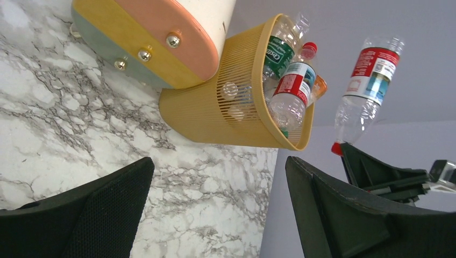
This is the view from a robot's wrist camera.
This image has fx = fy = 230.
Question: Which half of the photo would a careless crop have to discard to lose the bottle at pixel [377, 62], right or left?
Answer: Right

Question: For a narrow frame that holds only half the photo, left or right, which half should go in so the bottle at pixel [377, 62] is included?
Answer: Right

